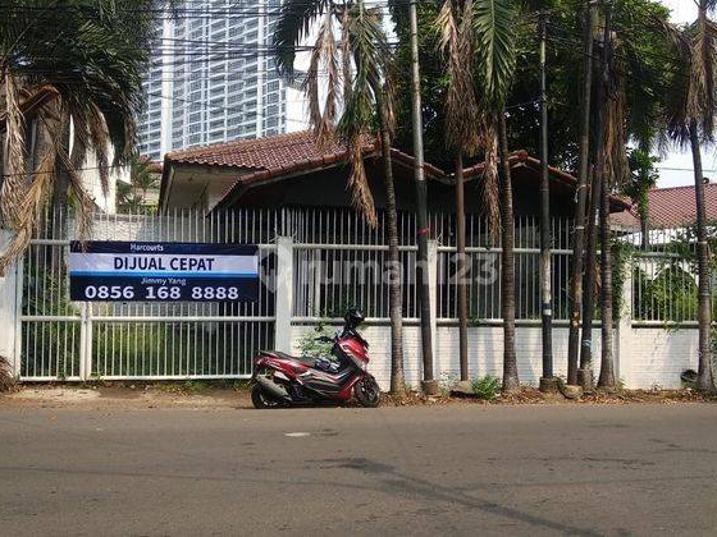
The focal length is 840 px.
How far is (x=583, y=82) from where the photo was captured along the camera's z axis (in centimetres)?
1321

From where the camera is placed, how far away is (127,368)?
41.5 ft

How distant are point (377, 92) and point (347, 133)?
778mm

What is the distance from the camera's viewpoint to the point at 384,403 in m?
12.0

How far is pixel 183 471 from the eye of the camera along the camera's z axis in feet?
23.1

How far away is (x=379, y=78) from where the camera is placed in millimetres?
12012

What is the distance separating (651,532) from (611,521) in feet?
1.02

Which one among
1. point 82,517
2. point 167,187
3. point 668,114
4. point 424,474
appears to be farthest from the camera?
point 167,187

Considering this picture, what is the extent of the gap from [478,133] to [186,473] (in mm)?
7226

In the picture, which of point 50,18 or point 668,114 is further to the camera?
point 668,114

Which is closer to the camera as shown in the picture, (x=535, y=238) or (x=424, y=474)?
(x=424, y=474)

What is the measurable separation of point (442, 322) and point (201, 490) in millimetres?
7406

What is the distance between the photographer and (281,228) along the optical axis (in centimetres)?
1340

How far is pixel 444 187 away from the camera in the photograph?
16.2 m

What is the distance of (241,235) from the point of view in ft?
43.7

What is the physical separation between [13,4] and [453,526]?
31.0 ft

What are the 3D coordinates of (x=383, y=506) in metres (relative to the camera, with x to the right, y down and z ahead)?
(0.18, 1.69, 5.96)

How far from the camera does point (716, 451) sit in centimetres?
829

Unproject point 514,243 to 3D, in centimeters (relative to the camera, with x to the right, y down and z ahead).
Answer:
(254, -41, 1367)

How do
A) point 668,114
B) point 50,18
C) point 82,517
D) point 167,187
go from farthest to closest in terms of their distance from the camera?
point 167,187
point 668,114
point 50,18
point 82,517

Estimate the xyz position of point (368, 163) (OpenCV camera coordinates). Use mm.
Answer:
(172, -1882, 14984)

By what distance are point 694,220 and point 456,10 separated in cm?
593

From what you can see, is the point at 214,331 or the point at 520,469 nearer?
the point at 520,469
